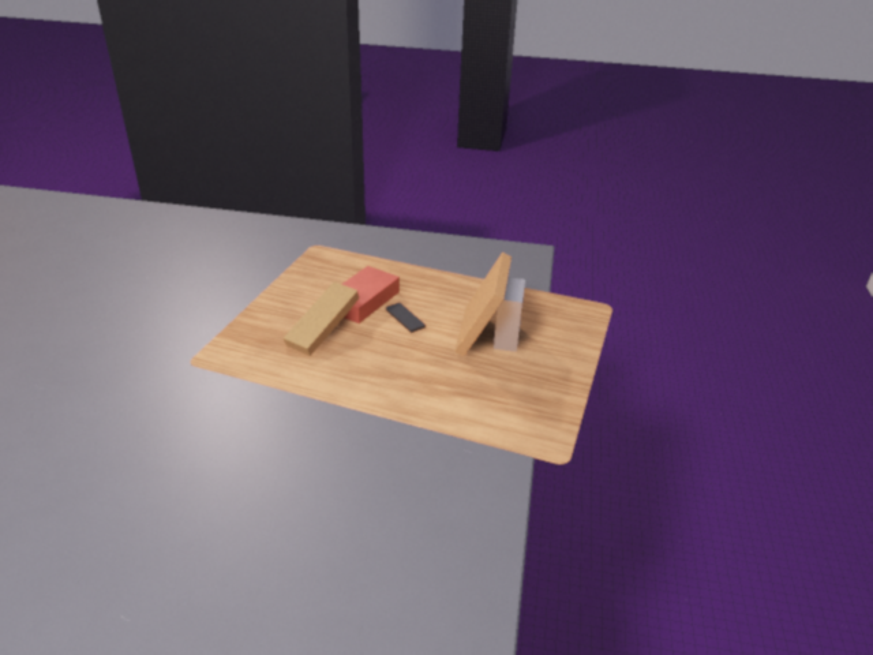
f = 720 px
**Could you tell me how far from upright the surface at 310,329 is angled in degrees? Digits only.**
74

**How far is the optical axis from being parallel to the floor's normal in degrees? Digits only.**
55

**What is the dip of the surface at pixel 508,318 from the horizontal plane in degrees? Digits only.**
90

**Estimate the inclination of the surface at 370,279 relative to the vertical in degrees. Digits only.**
90

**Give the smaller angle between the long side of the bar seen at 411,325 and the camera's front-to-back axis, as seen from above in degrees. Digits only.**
36

